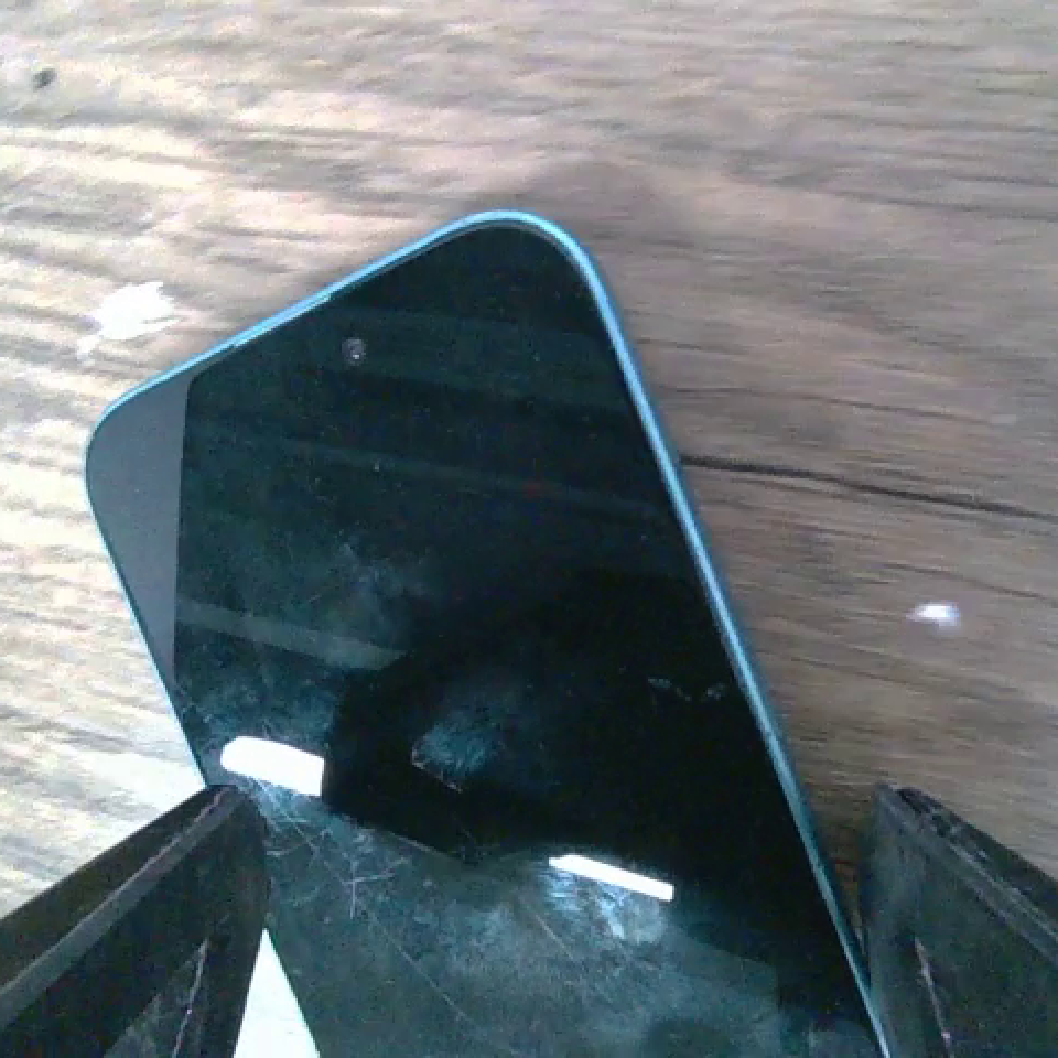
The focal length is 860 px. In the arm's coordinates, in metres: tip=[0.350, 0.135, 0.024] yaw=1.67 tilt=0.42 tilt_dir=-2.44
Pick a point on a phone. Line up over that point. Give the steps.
Phone: pixel (408, 549)
Where the gripper would land: (571, 824)
Gap right in the picture ≈ -0.019 m
Gap up in the picture ≈ 0.032 m
Picture right, in the arm's axes = (cos(yaw), sin(yaw)) = (cos(1.67), sin(1.67)) = (-0.099, 0.995)
Picture up, in the arm's axes = (-sin(yaw), cos(yaw)) = (-0.995, -0.099)
Move = gap right · picture right + gap up · picture up = -0.019 · (-0.099, 0.995) + 0.032 · (-0.995, -0.099) = (-0.030, -0.022) m
Target = tip + move = (0.350, 0.135) + (-0.030, -0.022) = (0.320, 0.113) m
Distance to move = √((-0.030)² + (-0.022)²) = 0.037 m
Lined up before the move (within 0.02 m)? 0.037 ≥ 0.02, so no
